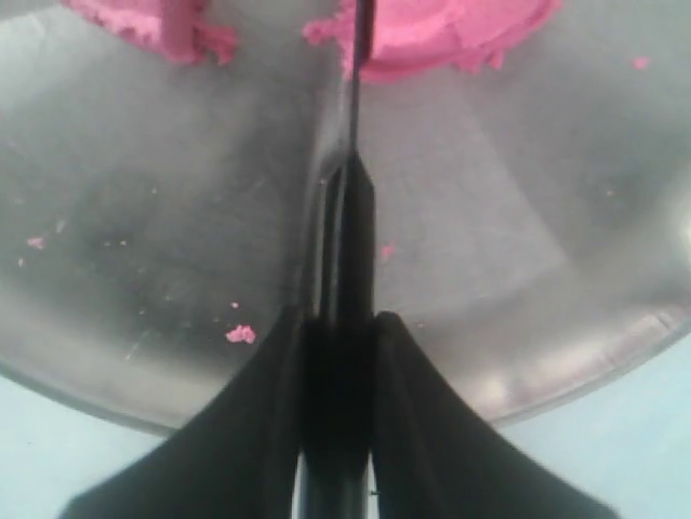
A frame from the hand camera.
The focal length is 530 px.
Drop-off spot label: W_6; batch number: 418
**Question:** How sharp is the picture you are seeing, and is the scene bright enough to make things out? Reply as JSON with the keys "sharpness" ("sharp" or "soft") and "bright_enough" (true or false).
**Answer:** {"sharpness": "soft", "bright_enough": true}

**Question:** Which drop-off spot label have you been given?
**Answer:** The drop-off spot label is W_6.

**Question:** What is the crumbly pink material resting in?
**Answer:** The crumbly pink material is in a round, silvery metal dish.

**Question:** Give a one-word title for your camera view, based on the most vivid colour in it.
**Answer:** Pink

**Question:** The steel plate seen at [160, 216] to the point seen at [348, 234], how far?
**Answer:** 45mm

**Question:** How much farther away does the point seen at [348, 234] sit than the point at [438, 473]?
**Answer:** 49mm

